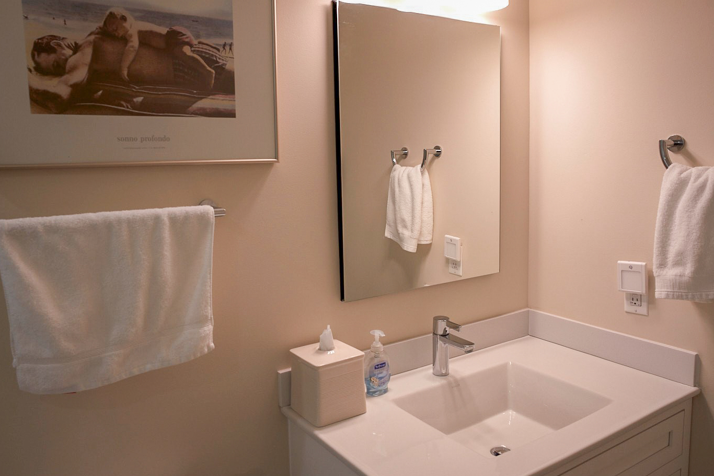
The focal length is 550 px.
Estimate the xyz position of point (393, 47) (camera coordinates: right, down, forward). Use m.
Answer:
(0.10, -0.54, 1.51)

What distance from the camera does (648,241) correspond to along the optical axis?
157cm

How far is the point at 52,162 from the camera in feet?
3.55

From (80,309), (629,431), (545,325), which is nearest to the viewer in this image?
(80,309)

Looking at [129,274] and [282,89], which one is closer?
[129,274]

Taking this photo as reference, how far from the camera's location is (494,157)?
5.86ft

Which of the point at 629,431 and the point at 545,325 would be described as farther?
the point at 545,325

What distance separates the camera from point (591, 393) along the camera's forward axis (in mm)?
1499

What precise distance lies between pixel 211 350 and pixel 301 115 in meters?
0.62

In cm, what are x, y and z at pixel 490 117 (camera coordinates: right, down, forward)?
(43, -39, 176)

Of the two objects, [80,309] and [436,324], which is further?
[436,324]

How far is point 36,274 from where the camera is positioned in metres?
1.00

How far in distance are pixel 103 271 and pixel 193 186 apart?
287 millimetres

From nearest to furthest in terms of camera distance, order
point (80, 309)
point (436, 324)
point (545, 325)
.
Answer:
point (80, 309) < point (436, 324) < point (545, 325)

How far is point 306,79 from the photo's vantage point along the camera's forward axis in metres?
1.39

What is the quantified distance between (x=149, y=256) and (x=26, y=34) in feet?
1.58

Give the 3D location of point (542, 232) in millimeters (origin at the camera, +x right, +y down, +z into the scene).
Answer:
(644, -19, 1892)

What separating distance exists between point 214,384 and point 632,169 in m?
1.30

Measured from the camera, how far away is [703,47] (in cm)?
140

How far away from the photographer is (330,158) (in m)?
1.46

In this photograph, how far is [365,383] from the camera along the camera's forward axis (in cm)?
145

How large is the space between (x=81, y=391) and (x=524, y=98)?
5.17 ft

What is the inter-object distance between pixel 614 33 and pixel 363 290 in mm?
1058
